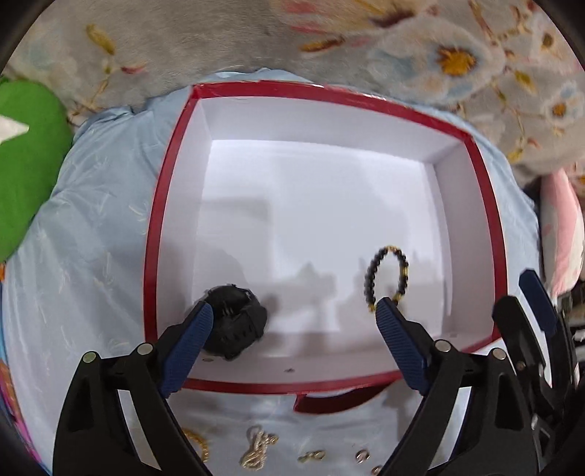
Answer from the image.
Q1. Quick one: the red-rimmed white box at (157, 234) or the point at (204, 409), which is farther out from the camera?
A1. point at (204, 409)

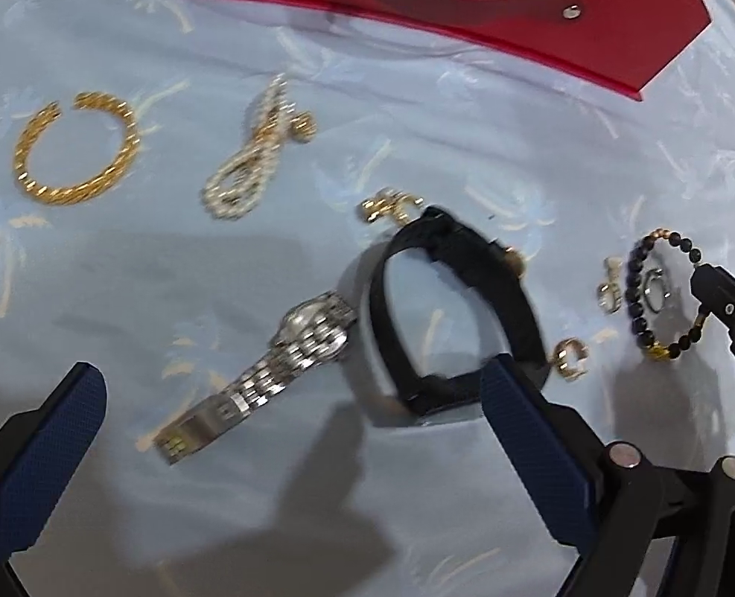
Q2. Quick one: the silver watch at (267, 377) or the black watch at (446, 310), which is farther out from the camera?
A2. black watch

